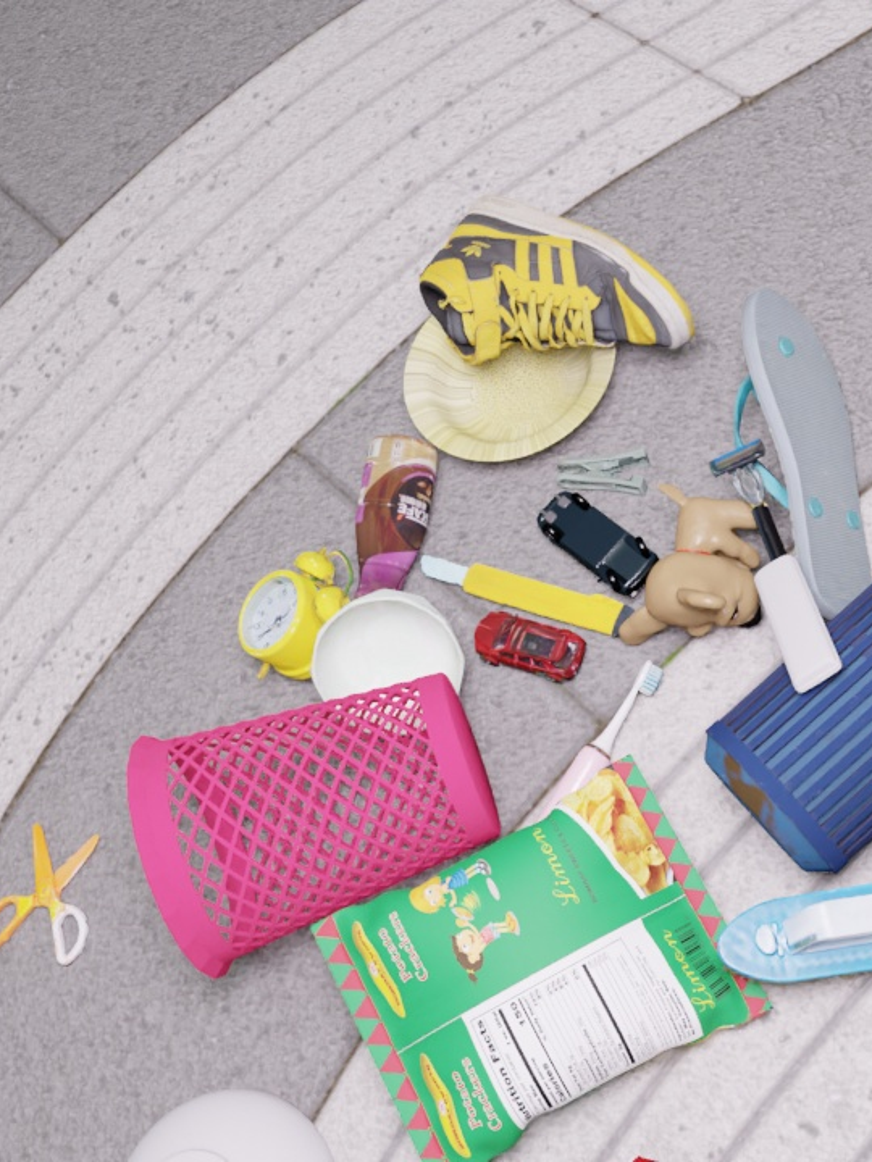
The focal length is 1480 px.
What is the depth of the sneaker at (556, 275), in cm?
119.0
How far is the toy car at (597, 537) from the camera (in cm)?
116.3
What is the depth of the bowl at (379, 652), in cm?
115.1
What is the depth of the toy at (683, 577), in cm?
109.9
